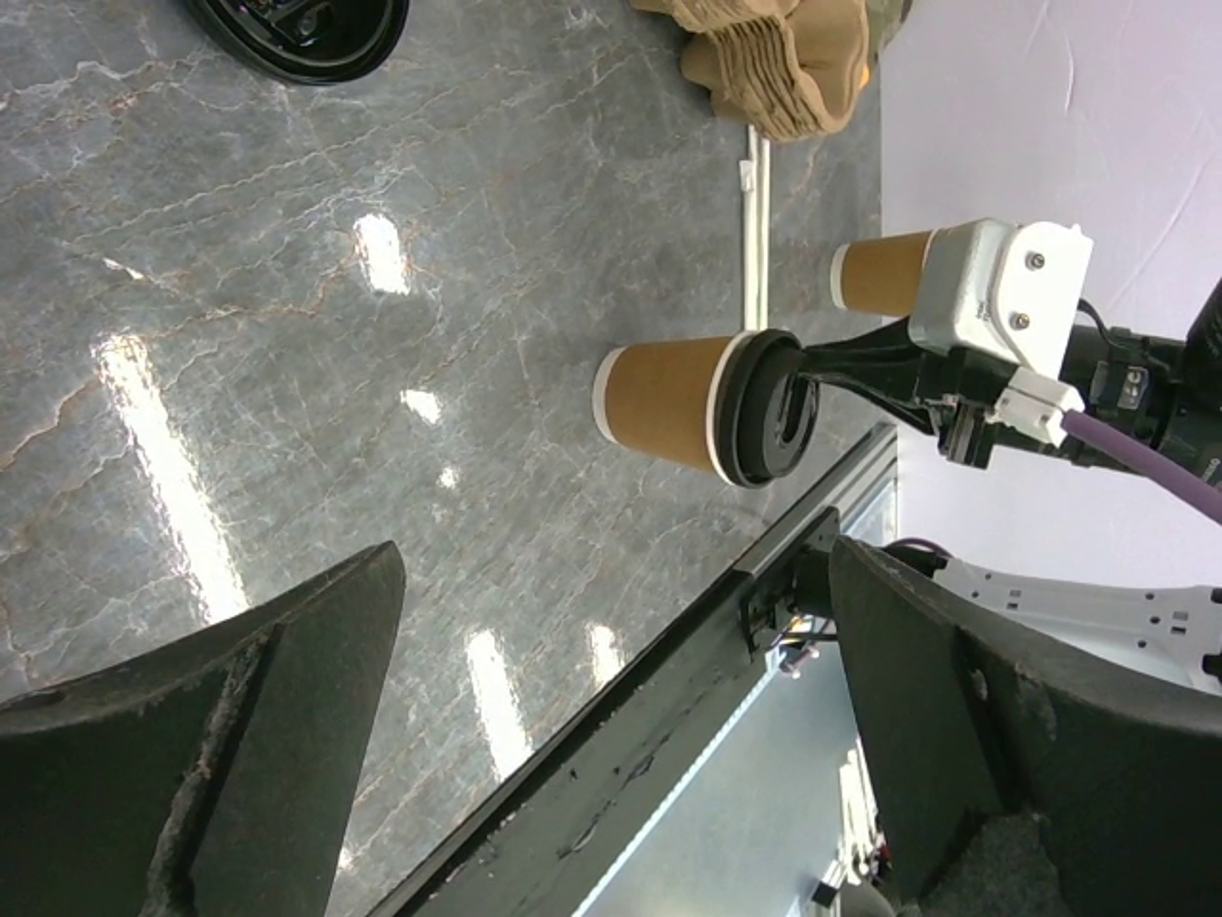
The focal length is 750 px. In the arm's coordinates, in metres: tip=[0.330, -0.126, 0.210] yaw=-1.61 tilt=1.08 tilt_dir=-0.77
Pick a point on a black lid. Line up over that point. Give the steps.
Black lid: at (319, 42)
Spot straight below the gripper: (189, 455)
Error right in the image ≈ 0.047 m
Error up in the image ≈ 0.149 m
Image right, in the arm's axes = (cos(yaw), sin(yaw)) = (cos(-1.61), sin(-1.61)) = (-0.039, -0.999)
Image up, in the arm's axes = (-sin(yaw), cos(yaw)) = (0.999, -0.039)
Move = error right * image right + error up * image up = 0.047 * (-0.039, -0.999) + 0.149 * (0.999, -0.039) = (0.147, -0.053) m
New position = tip + move = (0.330, -0.126) + (0.147, -0.053) = (0.477, -0.179) m
Distance to move = sqrt(0.147^2 + (-0.053)^2) = 0.156 m
Lined up already (within 0.02 m)? 0.156 >= 0.02, so no
